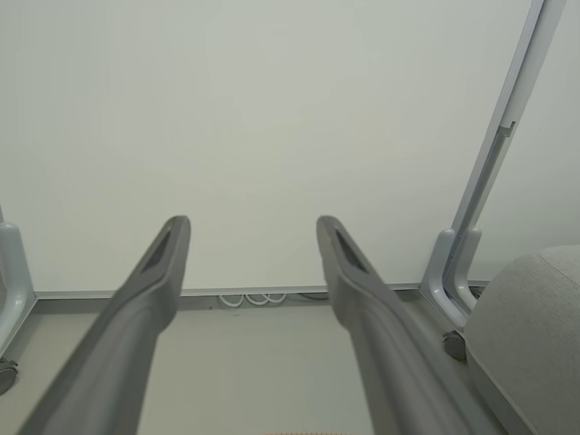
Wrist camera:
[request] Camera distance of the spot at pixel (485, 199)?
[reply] The camera is 84.1 centimetres from the spot at pixel (485, 199).
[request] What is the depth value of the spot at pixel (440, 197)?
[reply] It's about 80.0 centimetres away.
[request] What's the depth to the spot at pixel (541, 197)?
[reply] I'd estimate 87.9 centimetres.
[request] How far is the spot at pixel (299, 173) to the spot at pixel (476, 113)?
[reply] It comes to 38.9 centimetres.
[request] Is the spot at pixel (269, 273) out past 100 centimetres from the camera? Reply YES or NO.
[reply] NO.
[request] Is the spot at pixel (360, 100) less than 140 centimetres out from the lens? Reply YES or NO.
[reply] YES.
